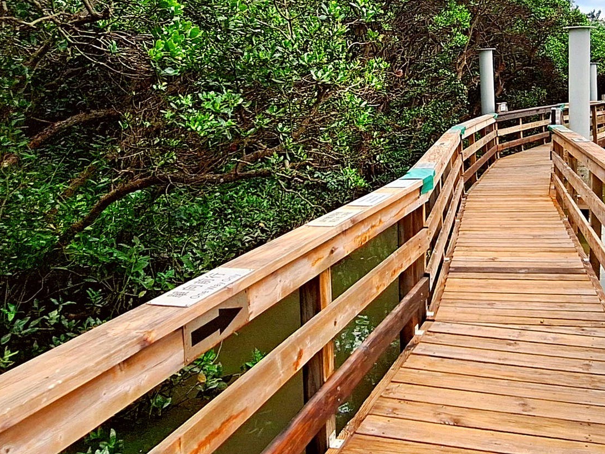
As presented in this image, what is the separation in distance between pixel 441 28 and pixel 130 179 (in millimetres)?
7689

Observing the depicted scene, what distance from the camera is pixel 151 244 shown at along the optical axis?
14.8ft

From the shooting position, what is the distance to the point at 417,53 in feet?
35.1

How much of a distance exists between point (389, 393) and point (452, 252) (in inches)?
92.3

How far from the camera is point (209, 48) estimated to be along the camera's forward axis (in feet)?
13.0

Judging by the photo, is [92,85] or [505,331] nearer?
[505,331]

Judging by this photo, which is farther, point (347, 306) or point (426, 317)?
point (426, 317)

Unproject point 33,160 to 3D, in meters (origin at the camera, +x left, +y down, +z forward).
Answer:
(1.47, -0.38, 4.13)

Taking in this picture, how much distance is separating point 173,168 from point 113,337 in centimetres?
263

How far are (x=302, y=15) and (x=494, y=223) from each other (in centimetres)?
252

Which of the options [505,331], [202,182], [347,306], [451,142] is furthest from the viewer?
[451,142]

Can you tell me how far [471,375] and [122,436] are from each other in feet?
6.48

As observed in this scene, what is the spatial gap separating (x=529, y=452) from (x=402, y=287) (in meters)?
1.35

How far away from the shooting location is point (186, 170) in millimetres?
4144

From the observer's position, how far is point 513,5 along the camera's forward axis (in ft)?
43.4

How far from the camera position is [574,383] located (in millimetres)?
2857

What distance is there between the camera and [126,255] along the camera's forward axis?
4.15 metres

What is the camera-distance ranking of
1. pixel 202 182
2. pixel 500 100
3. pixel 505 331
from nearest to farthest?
1. pixel 505 331
2. pixel 202 182
3. pixel 500 100

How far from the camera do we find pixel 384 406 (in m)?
2.82

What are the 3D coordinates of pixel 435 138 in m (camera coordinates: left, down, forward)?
(-2.17, -1.42, 10.43)

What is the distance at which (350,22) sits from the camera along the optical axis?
7.21m

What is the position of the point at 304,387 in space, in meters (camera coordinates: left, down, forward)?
(-0.03, 0.58, 2.47)

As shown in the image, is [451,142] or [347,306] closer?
[347,306]
